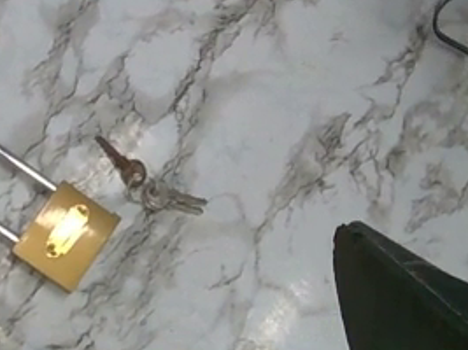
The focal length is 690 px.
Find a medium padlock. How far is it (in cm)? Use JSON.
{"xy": [63, 240], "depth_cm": 42.5}
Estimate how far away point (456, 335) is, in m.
0.088
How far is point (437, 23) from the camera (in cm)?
59.9
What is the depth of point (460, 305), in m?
0.096
